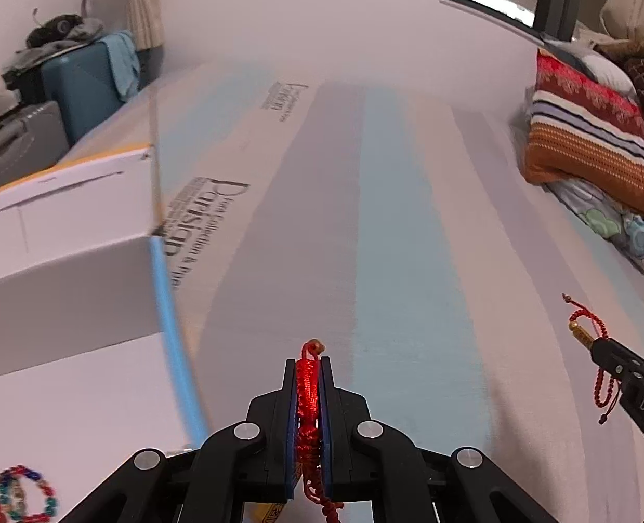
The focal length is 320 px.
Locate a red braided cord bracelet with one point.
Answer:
(309,411)

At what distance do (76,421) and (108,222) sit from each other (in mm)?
282

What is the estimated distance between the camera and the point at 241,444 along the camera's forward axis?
0.212 ft

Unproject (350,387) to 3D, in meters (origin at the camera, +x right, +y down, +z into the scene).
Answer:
(0.026, 0.114, 0.274)

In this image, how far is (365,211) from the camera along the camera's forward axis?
49.7 centimetres

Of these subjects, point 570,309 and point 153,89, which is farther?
point 153,89

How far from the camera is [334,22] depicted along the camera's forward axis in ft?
2.84

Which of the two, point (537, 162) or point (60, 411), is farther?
point (537, 162)

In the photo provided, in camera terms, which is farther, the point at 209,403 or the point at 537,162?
the point at 537,162

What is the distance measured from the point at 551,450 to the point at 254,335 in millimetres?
354

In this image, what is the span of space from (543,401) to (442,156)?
1.995ft

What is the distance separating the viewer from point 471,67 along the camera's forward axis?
0.91 metres

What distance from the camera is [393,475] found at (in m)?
0.06

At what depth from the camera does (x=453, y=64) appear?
2.990 feet

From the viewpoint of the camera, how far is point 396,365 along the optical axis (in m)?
0.30

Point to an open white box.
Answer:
(48, 276)

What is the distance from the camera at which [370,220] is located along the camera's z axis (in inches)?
18.91

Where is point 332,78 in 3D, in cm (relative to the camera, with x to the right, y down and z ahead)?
(4.4, -65.3, 100.3)

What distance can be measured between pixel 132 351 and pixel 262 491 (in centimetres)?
26.8
